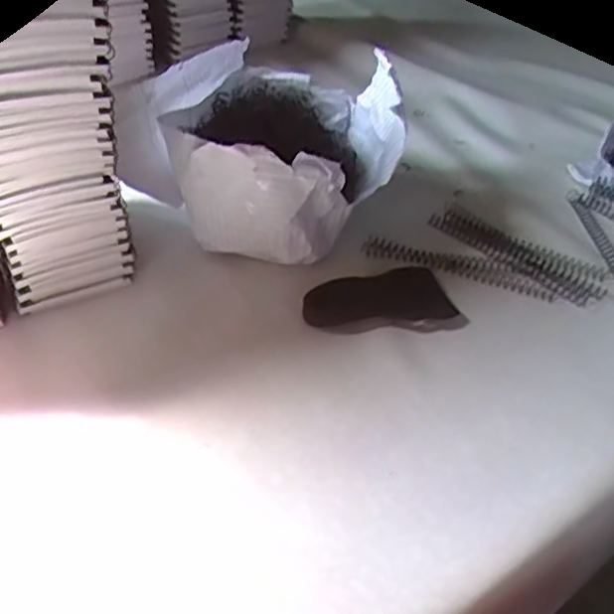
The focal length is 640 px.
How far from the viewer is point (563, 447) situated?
1.425 ft

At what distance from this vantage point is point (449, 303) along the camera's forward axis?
528 mm

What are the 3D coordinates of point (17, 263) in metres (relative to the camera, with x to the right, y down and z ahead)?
(-0.210, -0.031, 0.466)

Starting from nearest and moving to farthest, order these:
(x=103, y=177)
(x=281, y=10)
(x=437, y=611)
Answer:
1. (x=437, y=611)
2. (x=103, y=177)
3. (x=281, y=10)

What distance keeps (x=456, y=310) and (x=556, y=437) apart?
0.425 feet

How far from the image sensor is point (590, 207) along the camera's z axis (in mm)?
662

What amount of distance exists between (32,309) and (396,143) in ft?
1.07

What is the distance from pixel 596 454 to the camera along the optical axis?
43.2 cm

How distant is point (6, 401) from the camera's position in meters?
0.45

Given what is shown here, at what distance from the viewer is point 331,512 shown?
15.22 inches

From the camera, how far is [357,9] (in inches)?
40.22

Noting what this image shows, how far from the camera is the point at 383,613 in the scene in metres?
0.34

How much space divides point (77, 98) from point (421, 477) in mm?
328

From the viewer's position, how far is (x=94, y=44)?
0.40 meters

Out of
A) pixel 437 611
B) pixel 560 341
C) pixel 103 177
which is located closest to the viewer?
pixel 437 611

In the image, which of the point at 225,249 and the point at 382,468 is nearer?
the point at 382,468

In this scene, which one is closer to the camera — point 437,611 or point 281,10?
point 437,611

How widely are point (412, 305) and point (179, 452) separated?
21.6 cm

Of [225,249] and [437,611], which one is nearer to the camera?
[437,611]

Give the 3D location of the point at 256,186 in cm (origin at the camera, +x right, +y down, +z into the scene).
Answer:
(-3.9, -9.4, 50.1)

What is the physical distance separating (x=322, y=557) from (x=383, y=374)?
0.14m

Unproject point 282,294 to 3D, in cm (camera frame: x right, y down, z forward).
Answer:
(-2.0, -1.0, 53.6)

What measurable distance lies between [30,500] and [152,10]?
0.61 m
